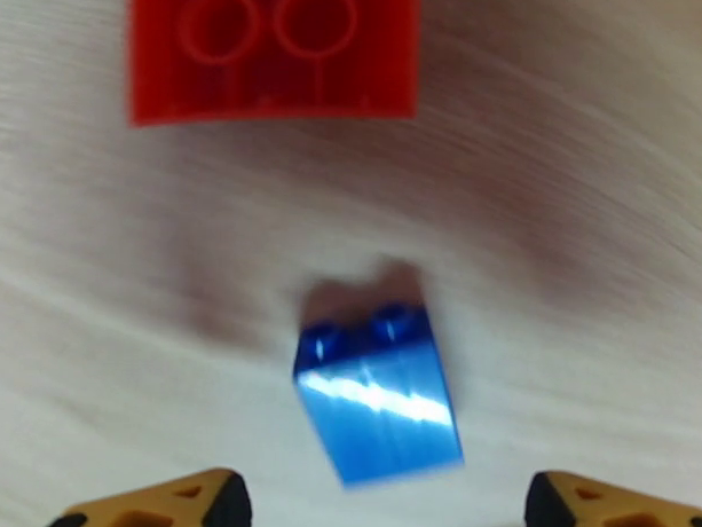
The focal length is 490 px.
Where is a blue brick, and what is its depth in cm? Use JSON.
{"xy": [372, 386], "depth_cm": 10.0}
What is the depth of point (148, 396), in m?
0.118
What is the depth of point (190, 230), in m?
0.101
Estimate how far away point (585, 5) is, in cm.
8.6
